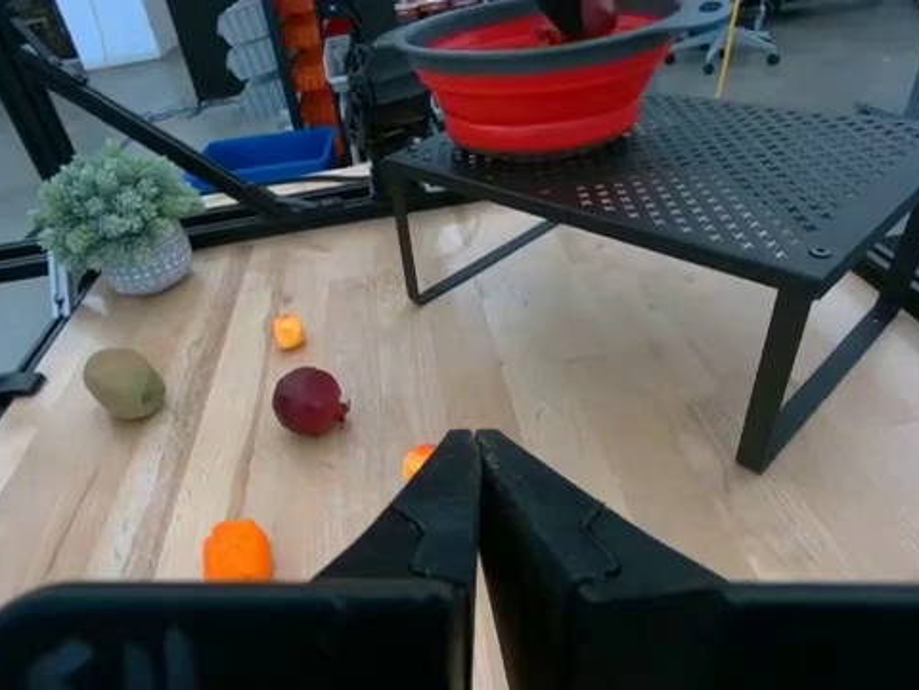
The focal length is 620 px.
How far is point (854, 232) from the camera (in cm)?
29.9
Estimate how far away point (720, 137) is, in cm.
42.0
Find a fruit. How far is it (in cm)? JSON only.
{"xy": [307, 405], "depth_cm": 42.4}
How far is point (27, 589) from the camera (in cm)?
37.3
